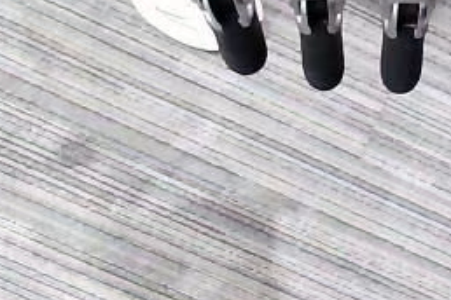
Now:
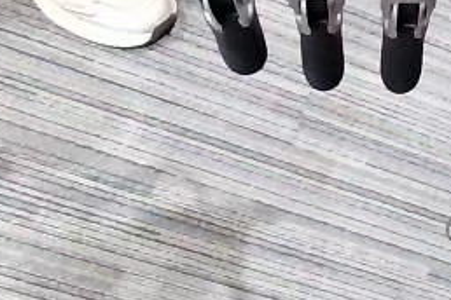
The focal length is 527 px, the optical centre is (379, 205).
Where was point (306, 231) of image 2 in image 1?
[365, 246]
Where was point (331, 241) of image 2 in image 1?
[388, 259]
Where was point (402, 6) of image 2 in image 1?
on the gripper
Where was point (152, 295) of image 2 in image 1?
[212, 293]
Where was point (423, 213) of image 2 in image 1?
out of view
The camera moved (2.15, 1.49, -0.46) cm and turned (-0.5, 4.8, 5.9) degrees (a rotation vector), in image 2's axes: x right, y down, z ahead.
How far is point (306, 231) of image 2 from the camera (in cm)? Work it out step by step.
Match in image 1: (365, 246)
Lens distortion: small
Corrected for the turn = (365, 246) rotated by (0.5, -4.8, -5.9) degrees = (325, 245)
Disparity in x = 325 - 306 = 19 px
Pixels from centre = 325 - 379 = -54 px
Depth = (focal length * move right - pixels from centre * move ahead) / disparity = (527 * 2.15 - (-54) * (-0.46)) / 19 = (1133.05 - 24.84) / 19 = 1108.21 / 19 = 58.3 cm
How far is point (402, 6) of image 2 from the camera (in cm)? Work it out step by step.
Match in image 1: it moves with the camera, so can't triangulate
Depth ≈ 16.5 cm
